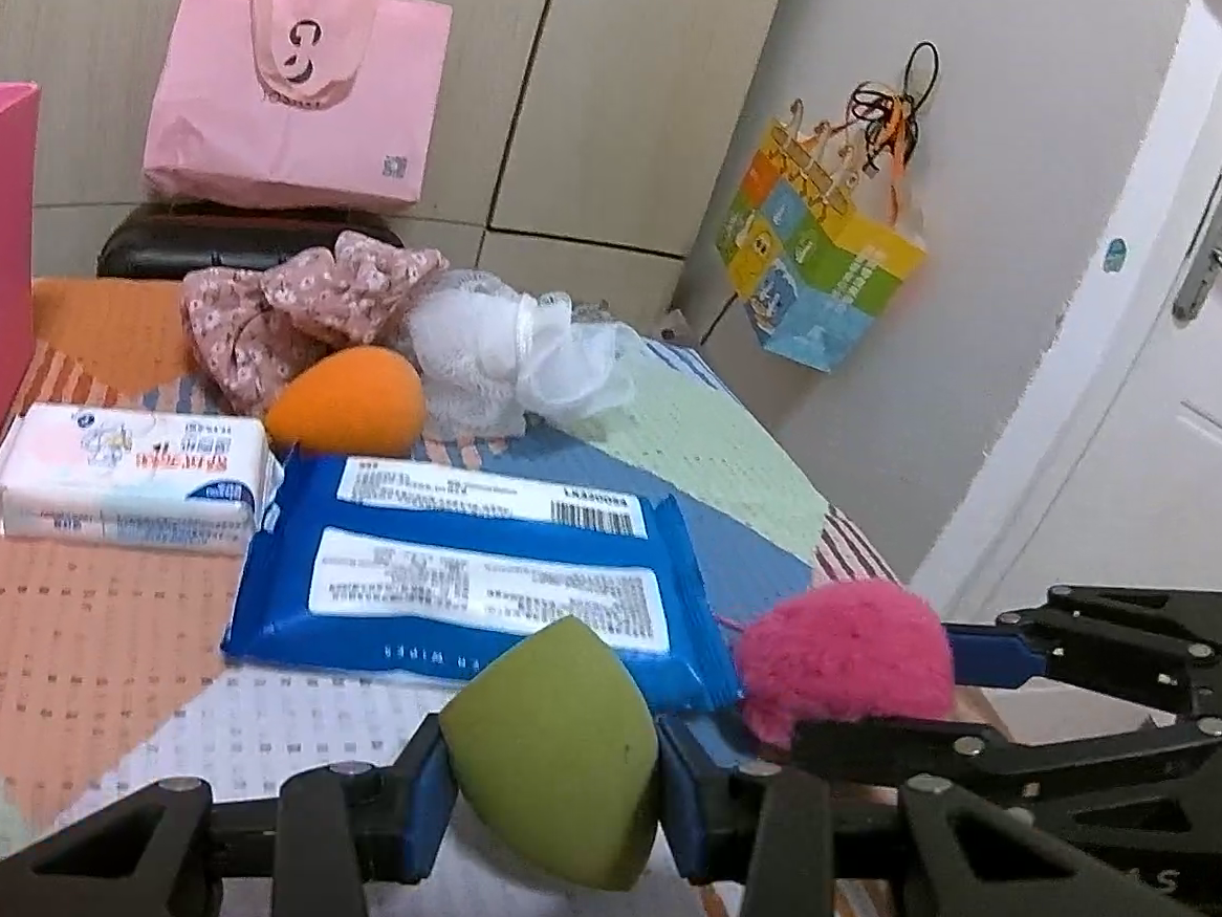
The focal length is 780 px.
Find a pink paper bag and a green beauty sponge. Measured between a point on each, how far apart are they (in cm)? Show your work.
Pink paper bag: at (297, 91), depth ≈ 70.8 cm
Green beauty sponge: at (552, 729), depth ≈ 12.7 cm
Gap across the image ≈ 59.2 cm
Depth gap = 70.8 - 12.7 = 58.1 cm
Total distance = sqrt(gap across the image^2 + depth gap^2) = sqrt(59.2^2 + 58.1^2) = 82.9 cm
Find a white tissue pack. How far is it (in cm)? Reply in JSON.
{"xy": [146, 479], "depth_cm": 19.3}
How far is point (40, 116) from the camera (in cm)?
68.1
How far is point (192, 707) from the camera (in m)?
0.168
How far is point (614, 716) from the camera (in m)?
0.130
